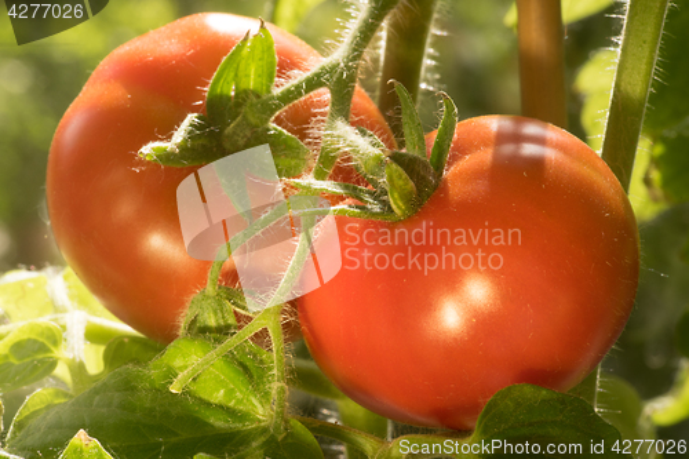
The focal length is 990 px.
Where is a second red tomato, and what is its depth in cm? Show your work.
Location: (481, 279)
Opposite edges: (335, 381), (619, 185)
Span in pixels = √((619 - 335)² + (381 - 185)²) = 345 px
Real span ≈ 7.0 cm
Depth = focal length · real span / span in pixels = 990 · 7.0 / 345 = 20.1 cm
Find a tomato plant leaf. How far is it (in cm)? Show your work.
Location: (167, 414)
Opposite edges: (10, 441), (269, 392)
Span in pixels = √((269 - 10)² + (441 - 392)²) = 264 px
Real span ≈ 5.6 cm
Depth = focal length · real span / span in pixels = 990 · 5.6 / 264 = 21.0 cm
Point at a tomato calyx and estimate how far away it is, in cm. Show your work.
Location: (236, 115)
Opposite edges: (185, 166), (276, 55)
Span in pixels = √((276 - 185)² + (166 - 55)²) = 144 px
Real span ≈ 3.2 cm
Depth = focal length · real span / span in pixels = 990 · 3.2 / 144 = 22.0 cm
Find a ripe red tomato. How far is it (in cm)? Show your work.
Location: (141, 193)
Opposite edges: (86, 284), (234, 17)
Span in pixels = √((234 - 86)² + (284 - 17)²) = 305 px
Real span ≈ 7.1 cm
Depth = focal length · real span / span in pixels = 990 · 7.1 / 305 = 23.0 cm
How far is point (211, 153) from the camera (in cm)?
22.0
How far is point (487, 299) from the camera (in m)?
0.20
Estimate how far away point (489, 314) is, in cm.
19.6
